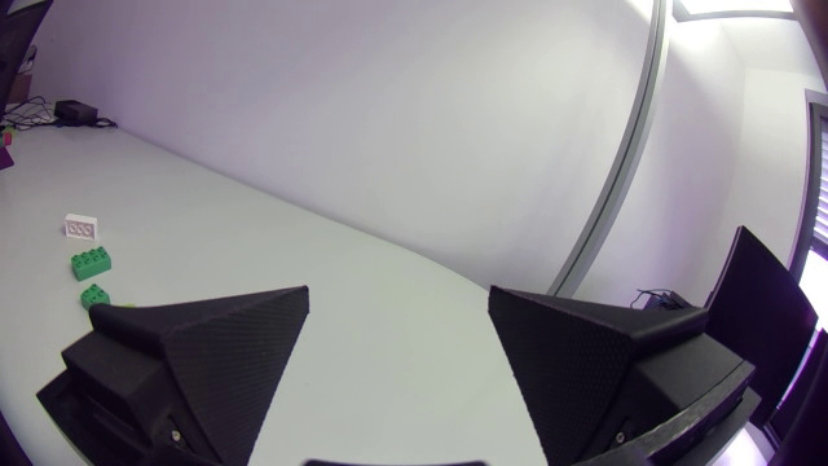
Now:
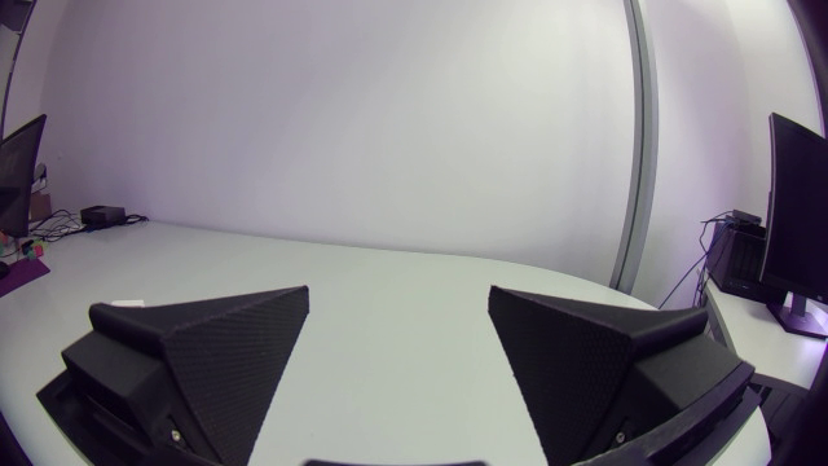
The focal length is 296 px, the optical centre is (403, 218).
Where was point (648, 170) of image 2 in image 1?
[608, 218]
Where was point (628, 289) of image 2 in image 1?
hidden
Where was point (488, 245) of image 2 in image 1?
[437, 237]
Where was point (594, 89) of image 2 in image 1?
[583, 125]
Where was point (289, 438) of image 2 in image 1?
hidden
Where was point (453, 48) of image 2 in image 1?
[462, 45]
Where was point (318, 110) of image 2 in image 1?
[314, 65]
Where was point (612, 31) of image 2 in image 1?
[622, 79]
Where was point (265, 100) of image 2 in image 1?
[266, 41]
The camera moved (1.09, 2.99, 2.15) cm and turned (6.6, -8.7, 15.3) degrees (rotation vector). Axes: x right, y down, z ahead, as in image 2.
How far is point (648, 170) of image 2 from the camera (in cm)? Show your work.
In image 1: (608, 218)
Lens distortion: too large to triangulate
Depth ≈ 49.0 cm
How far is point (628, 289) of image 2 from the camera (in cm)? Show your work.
In image 1: hidden, so can't triangulate
Depth ≈ 54.5 cm
